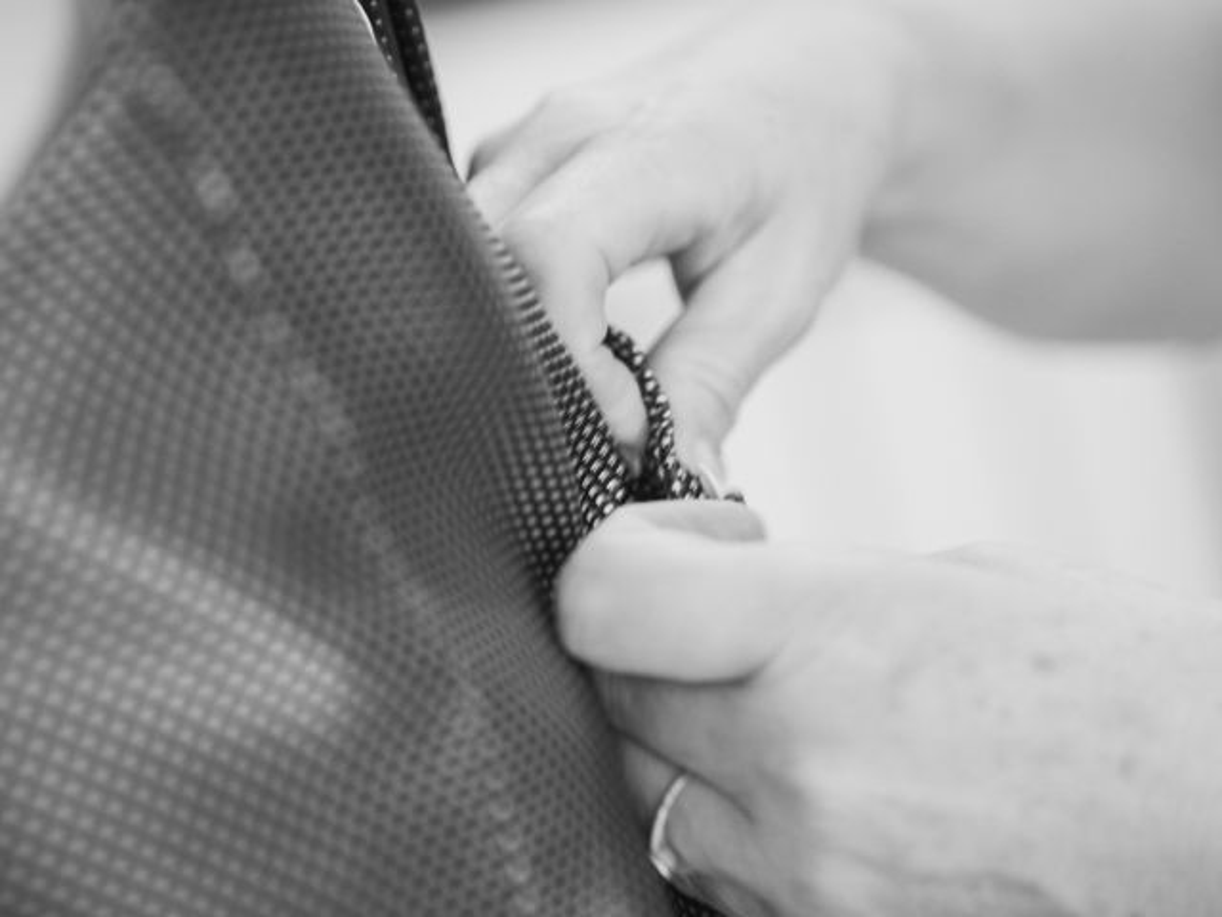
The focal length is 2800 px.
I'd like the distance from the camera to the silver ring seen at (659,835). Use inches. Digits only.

18.7

